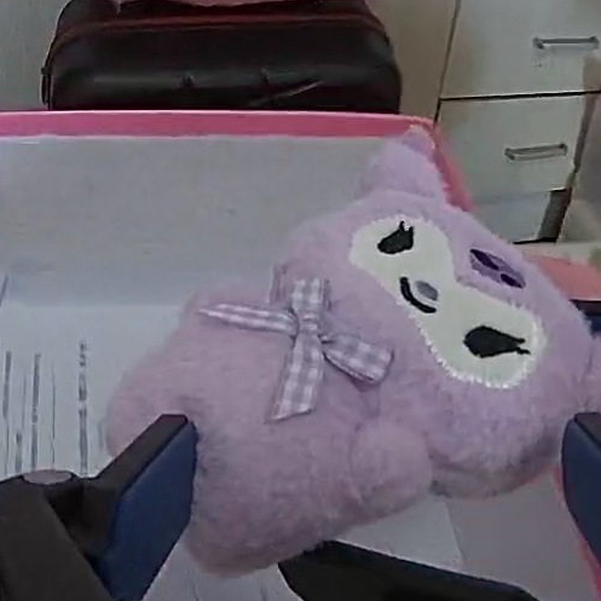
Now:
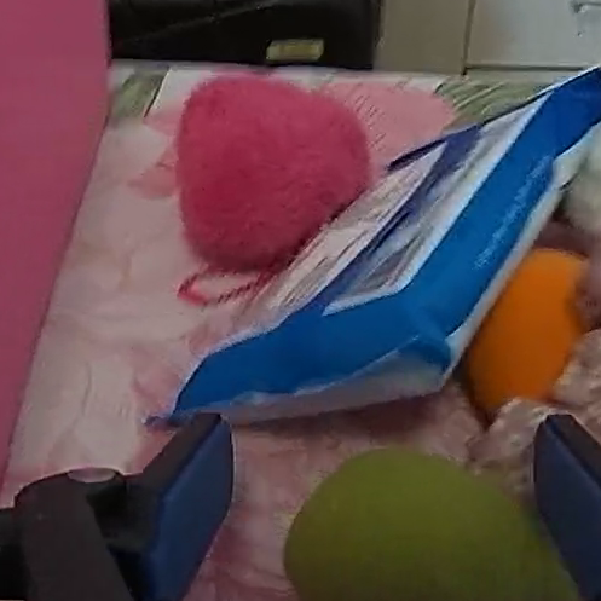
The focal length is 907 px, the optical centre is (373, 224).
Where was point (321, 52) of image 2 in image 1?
hidden
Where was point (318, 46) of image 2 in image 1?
hidden
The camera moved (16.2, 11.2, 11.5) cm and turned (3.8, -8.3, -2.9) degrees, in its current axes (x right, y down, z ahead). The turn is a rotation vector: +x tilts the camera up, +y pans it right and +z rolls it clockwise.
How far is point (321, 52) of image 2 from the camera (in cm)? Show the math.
In image 1: hidden, so can't triangulate
Estimated depth ≈ 78.1 cm
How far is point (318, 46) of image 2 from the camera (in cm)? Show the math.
In image 1: hidden, so can't triangulate
Estimated depth ≈ 77.8 cm
